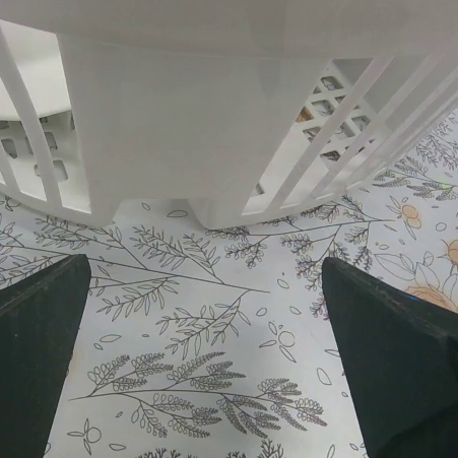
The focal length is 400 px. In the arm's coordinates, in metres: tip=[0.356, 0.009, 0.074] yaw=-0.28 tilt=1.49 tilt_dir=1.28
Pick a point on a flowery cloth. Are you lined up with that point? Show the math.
Flowery cloth: pixel (206, 358)
Going straight down, the gripper lands at: (183, 318)
Gap right in the image: about 0.012 m
Gap up in the image: about -0.019 m
Image right, in the arm's axes = (cos(yaw), sin(yaw)) = (cos(-0.28), sin(-0.28)) = (0.961, -0.276)
Image up, in the arm's axes = (-sin(yaw), cos(yaw)) = (0.276, 0.961)
Move = gap right * image right + gap up * image up = 0.012 * (0.961, -0.276) + (-0.019) * (0.276, 0.961) = (0.006, -0.022) m
Goal = tip + move = (0.356, 0.009) + (0.006, -0.022) = (0.362, -0.013) m
Distance to move = sqrt(0.006^2 + (-0.022)^2) = 0.023 m
Lined up (within 0.02 m)? 0.023 >= 0.02, so no
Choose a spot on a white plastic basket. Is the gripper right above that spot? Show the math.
White plastic basket: pixel (86, 89)
Going straight down, the gripper lands at: (183, 318)
Gap right in the image: about -0.046 m
Gap up in the image: about 0.028 m
Image right, in the arm's axes = (cos(yaw), sin(yaw)) = (cos(-0.28), sin(-0.28)) = (0.961, -0.276)
Image up, in the arm's axes = (-sin(yaw), cos(yaw)) = (0.276, 0.961)
Move = gap right * image right + gap up * image up = -0.046 * (0.961, -0.276) + 0.028 * (0.276, 0.961) = (-0.036, 0.040) m
Goal = tip + move = (0.356, 0.009) + (-0.036, 0.040) = (0.320, 0.049) m
Distance to move = sqrt((-0.036)^2 + 0.040^2) = 0.054 m
Lined up (within 0.02 m)? 0.054 >= 0.02, so no
